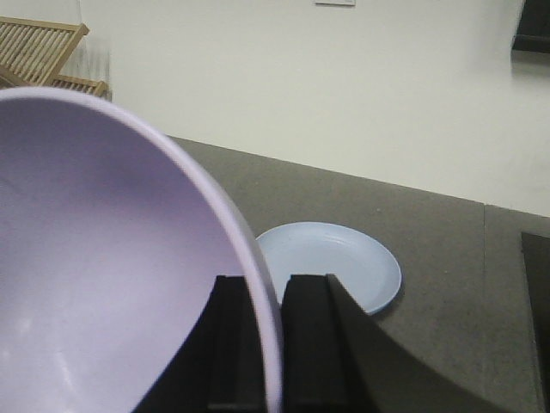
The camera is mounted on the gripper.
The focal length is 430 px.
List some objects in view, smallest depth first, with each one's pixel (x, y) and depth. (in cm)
light blue plate: [368, 271], 63.4 cm
wooden dish rack: [33, 52], 114.4 cm

